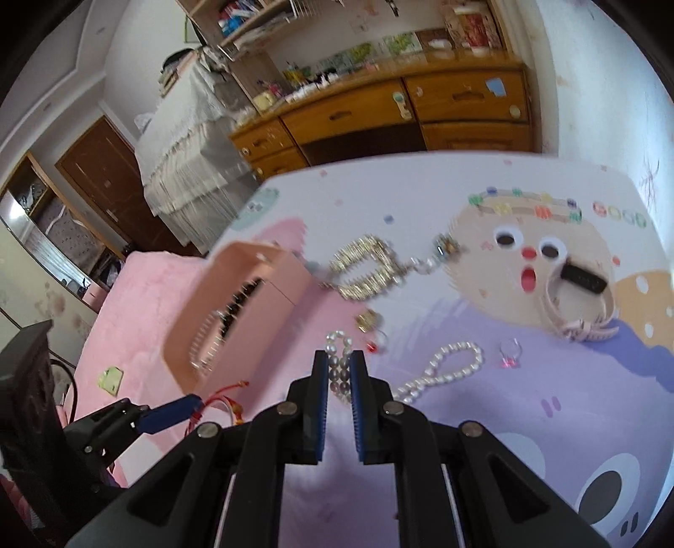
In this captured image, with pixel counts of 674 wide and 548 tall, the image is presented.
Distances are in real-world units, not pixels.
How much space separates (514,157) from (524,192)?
80 millimetres

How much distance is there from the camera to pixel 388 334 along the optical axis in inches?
7.84

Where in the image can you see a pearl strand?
(339, 362)

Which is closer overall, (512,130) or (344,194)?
(344,194)

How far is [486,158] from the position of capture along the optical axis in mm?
262

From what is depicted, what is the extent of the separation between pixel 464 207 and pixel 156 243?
357.8 centimetres

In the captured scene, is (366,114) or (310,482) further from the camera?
(366,114)

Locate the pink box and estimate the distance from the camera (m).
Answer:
(269, 274), 0.230 m

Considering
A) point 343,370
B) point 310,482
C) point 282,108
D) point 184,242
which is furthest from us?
point 184,242

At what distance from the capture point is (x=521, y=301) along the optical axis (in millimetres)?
161

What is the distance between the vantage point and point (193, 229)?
1.730 meters

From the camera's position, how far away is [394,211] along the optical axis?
0.276 meters

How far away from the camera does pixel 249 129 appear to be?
0.888 m

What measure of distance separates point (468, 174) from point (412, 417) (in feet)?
0.955

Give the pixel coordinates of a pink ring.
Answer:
[509, 357]

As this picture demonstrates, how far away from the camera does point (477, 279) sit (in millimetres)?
189

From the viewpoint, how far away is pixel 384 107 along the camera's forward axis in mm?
616

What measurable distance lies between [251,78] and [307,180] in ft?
3.583

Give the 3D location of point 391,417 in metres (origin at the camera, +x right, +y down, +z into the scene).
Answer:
(0.016, 0.039, 0.072)

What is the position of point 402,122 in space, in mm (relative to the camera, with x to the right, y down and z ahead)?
(194, -504, 638)
